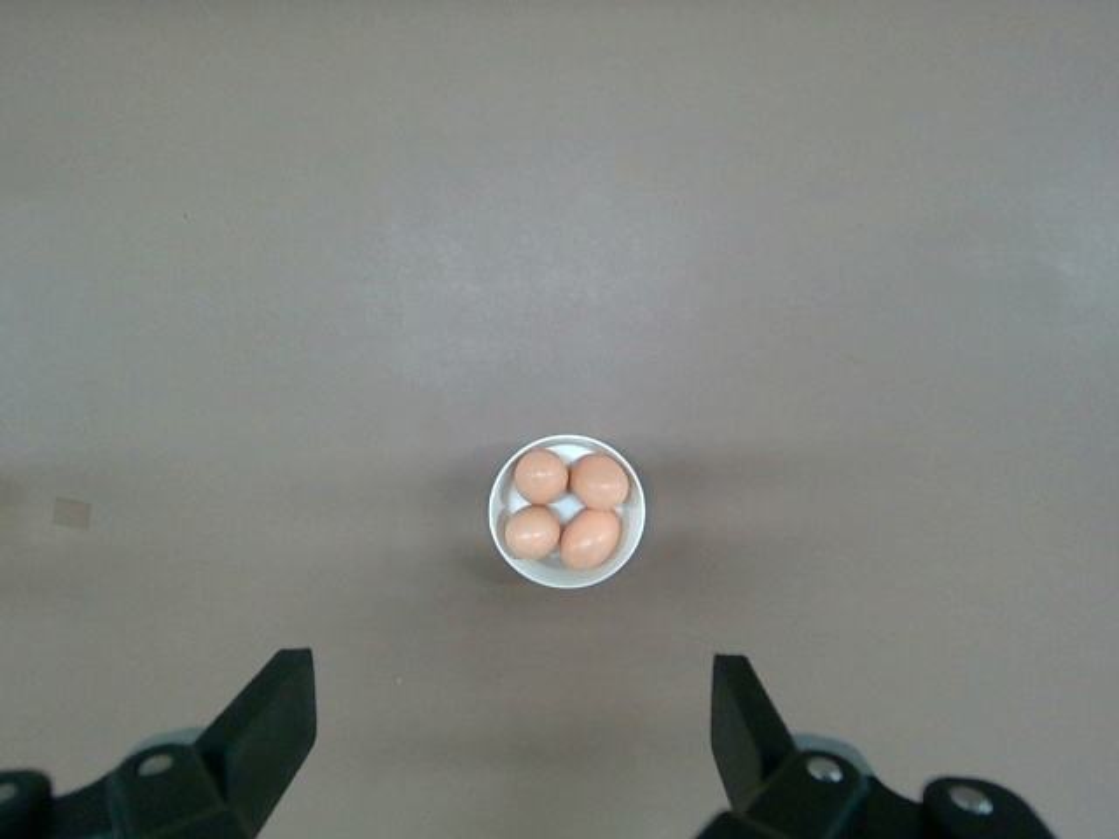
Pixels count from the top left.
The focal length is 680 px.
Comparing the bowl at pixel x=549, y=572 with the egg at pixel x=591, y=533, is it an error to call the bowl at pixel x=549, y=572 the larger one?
No.
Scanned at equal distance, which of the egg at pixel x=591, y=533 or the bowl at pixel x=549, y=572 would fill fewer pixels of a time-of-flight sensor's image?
The egg.
